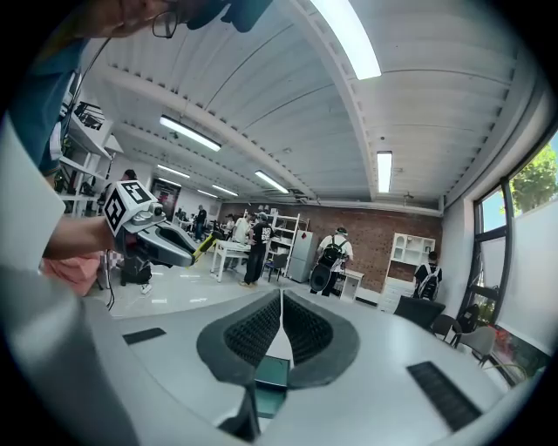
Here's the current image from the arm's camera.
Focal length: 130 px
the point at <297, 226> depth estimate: 448 cm
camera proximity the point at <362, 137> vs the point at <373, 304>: The point at <362, 137>
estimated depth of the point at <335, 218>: 419 cm
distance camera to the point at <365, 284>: 320 cm
